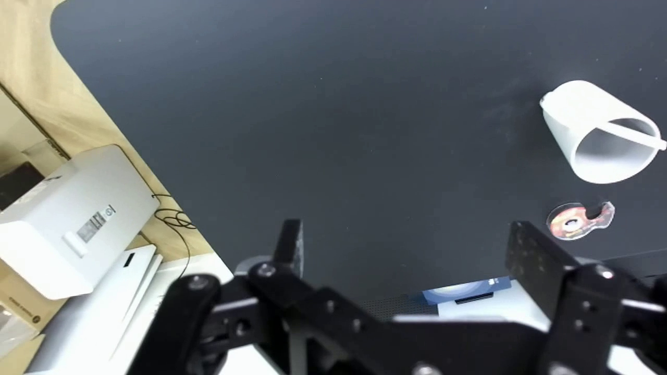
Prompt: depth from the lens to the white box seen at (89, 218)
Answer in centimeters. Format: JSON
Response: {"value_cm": 144.5}

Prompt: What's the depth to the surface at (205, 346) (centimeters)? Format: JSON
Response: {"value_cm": 10.2}

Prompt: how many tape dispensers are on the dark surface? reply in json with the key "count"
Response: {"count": 1}

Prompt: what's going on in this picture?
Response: a black gripper is over a dark tabletop with a white cup lying on its side and a small clear tape dispenser near the right, and some boxes and other white items are off to the left.

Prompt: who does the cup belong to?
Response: there's no way to tell who owns it from the photo.

